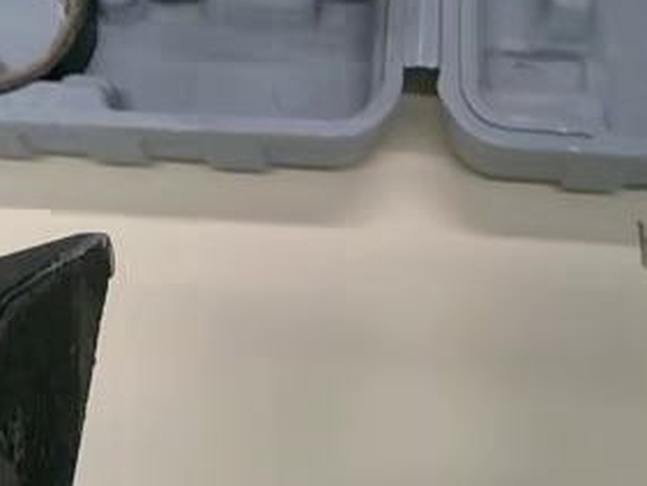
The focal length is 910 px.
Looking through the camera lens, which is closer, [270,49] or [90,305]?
[90,305]

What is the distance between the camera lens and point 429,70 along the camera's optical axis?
0.189 m

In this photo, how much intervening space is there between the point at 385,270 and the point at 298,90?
0.045 metres

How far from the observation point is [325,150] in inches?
7.35

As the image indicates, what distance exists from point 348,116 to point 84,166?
2.31 inches

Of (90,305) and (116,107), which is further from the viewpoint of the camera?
(116,107)

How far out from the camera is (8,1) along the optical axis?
0.207 metres

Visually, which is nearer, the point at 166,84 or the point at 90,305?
the point at 90,305

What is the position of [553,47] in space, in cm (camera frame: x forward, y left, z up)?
(20.1, -5.2, 4.4)

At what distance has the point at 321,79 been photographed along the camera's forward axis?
201mm

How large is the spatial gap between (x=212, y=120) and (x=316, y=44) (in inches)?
1.44

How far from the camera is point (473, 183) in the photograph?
196mm

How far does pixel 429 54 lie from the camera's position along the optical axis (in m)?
0.189

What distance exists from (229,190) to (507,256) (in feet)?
0.199

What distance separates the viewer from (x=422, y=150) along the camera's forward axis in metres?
0.199

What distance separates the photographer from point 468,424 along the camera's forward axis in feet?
0.578

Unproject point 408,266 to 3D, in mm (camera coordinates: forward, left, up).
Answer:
(189, -18, -5)

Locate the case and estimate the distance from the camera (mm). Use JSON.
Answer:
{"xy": [141, 114], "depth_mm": 182}
